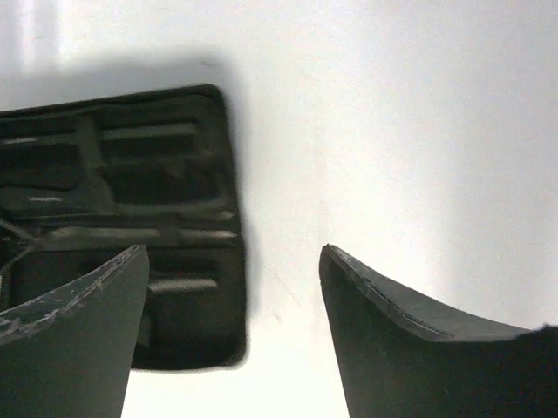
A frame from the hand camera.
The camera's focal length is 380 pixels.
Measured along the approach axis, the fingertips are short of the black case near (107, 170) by 12.7 cm.
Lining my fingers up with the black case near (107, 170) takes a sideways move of 9.9 cm to the left.
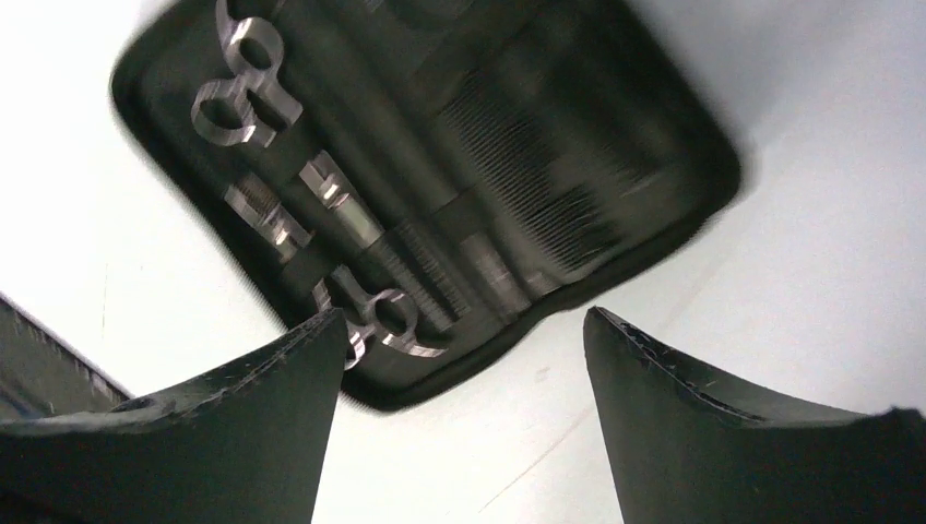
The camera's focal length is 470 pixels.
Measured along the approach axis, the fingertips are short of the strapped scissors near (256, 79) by 12.0 cm.
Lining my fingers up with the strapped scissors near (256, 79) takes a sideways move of 9.7 cm to the left.
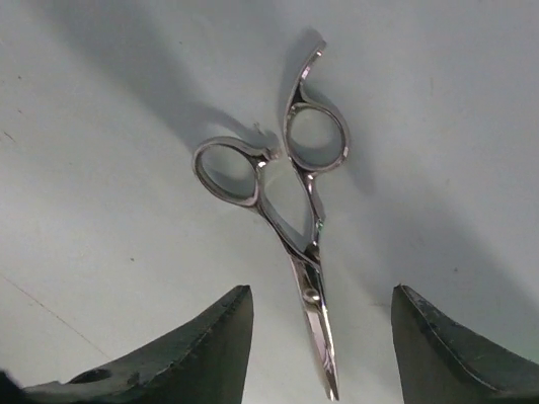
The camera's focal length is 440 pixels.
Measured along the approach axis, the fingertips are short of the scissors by 3.1 cm.
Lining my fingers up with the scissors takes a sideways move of 0.8 cm to the left.
